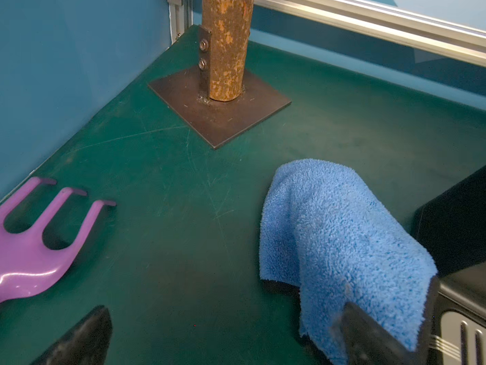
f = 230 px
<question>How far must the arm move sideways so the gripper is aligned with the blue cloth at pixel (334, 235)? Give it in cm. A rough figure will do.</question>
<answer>Close to 6 cm right.</answer>
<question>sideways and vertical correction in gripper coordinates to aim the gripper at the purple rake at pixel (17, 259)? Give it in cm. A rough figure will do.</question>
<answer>Go 14 cm left and 3 cm down.</answer>
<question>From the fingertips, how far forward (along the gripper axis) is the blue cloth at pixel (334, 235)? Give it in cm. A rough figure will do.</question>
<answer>Approx. 4 cm.</answer>
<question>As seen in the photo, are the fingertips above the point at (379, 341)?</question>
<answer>Yes.</answer>
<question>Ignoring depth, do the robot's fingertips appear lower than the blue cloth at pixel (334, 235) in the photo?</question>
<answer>Yes.</answer>
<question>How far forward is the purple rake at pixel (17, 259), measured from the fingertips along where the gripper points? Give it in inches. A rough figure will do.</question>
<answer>Approx. 2 in.</answer>
